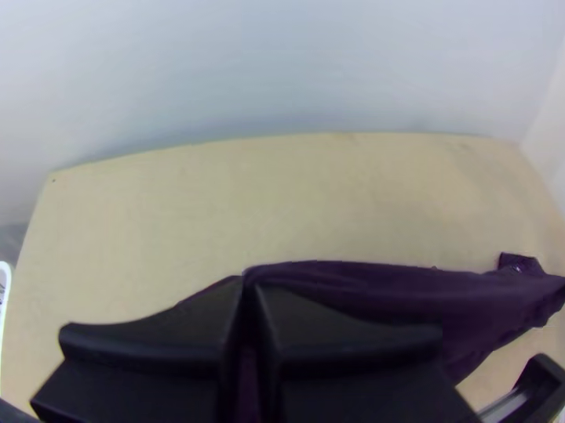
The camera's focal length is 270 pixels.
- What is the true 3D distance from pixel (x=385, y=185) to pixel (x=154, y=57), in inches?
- They're about 16.2 in apart.
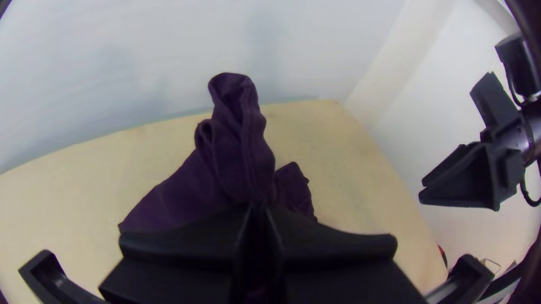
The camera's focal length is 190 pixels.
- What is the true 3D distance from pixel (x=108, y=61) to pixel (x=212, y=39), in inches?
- They're about 7.9 in apart.
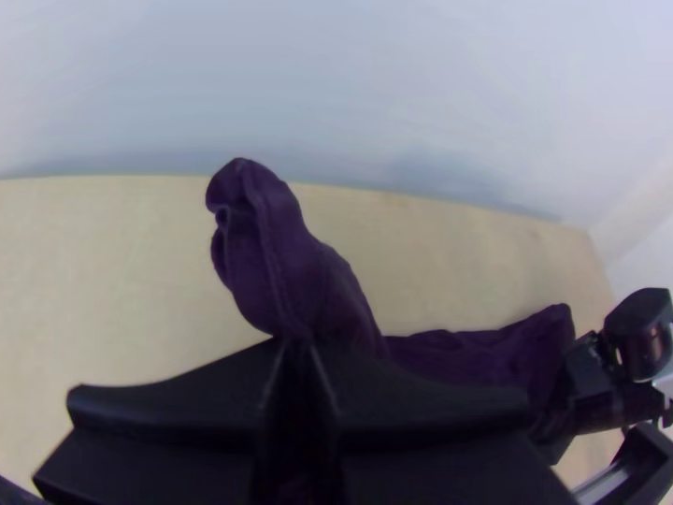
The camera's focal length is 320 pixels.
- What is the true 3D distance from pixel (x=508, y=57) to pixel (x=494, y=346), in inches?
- They're about 13.7 in apart.
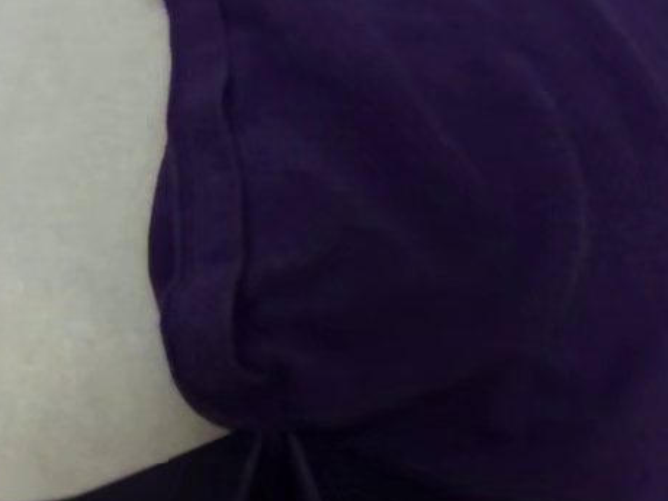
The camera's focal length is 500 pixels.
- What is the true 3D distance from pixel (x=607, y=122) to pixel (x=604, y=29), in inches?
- They're about 1.8 in apart.
